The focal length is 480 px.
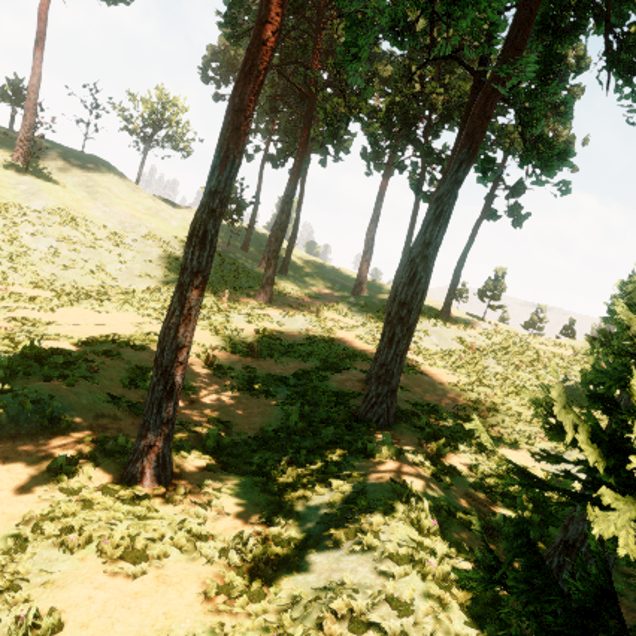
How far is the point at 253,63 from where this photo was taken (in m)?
8.33

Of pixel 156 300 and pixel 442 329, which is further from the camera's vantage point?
pixel 442 329

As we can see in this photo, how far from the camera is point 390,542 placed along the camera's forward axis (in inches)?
274

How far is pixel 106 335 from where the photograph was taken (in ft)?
57.4

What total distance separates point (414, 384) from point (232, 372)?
811 centimetres

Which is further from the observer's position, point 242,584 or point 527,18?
point 527,18

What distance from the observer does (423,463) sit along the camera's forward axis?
10.5 m

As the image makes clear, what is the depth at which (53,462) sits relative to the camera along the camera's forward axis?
8.90 metres

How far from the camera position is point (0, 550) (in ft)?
21.6

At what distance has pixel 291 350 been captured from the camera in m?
22.3

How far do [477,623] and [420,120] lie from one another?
3551cm

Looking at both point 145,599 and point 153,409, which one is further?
point 153,409

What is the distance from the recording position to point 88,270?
101ft

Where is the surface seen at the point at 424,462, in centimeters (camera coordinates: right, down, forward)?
(246, 333, 1065)

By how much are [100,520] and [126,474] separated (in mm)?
1689

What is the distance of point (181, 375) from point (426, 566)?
17.7 feet

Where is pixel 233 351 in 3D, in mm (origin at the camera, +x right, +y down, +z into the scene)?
(-3515, 1483, 20278)

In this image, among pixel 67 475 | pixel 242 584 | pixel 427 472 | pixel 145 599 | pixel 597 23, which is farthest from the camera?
pixel 597 23

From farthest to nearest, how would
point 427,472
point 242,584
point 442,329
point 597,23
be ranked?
point 442,329 > point 597,23 > point 427,472 > point 242,584

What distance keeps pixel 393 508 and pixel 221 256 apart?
1300 inches

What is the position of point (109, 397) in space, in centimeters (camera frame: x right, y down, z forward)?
(-528, 208, 1236)

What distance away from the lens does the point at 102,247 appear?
33.5 meters

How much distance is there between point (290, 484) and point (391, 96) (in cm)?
2926
